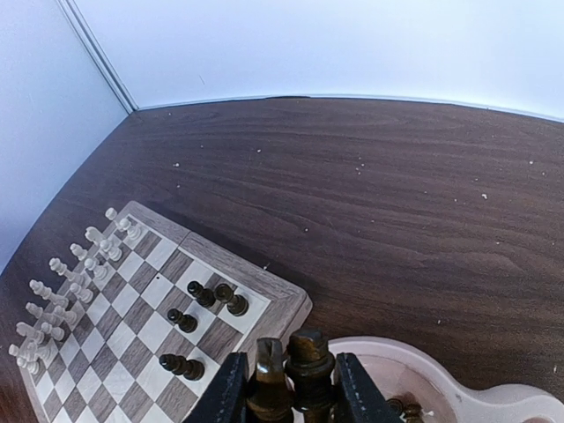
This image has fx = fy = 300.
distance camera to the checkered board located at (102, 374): 21 centimetres
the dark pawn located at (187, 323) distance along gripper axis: 10 centimetres
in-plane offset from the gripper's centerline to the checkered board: left: 17 centimetres, down: 14 centimetres
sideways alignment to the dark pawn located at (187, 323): left: 8 centimetres
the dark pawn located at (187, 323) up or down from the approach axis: down
